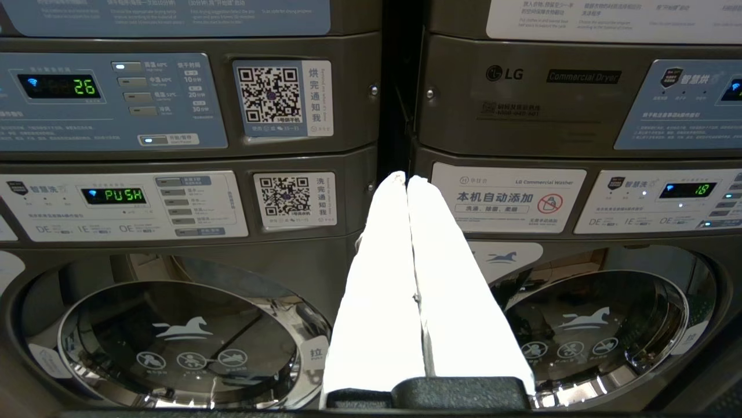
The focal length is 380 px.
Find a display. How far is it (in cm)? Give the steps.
Pixel: (99, 196)
Edges: (85, 196), (144, 195)
Span in pixels = √((144 - 85)² + (196 - 195)²) = 59 px
Physical span ≈ 7.1 cm
Distance = focal length · physical span / span in pixels = 380 · 7.1 / 59 = 45.7 cm
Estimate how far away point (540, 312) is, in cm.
67.0
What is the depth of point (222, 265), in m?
0.56
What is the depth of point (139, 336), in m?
0.66
